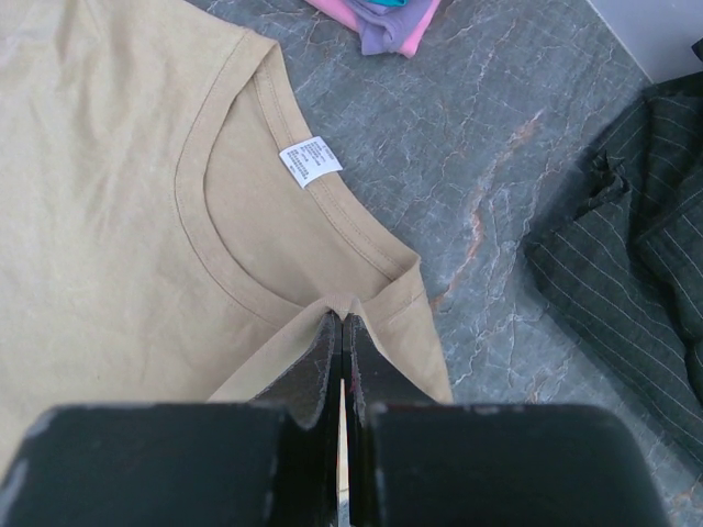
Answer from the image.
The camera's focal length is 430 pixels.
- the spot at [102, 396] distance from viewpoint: 25.3 centimeters
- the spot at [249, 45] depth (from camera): 26.9 centimeters
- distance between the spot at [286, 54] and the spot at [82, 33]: 13.1 centimeters
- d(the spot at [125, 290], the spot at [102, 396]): 6.4 centimeters
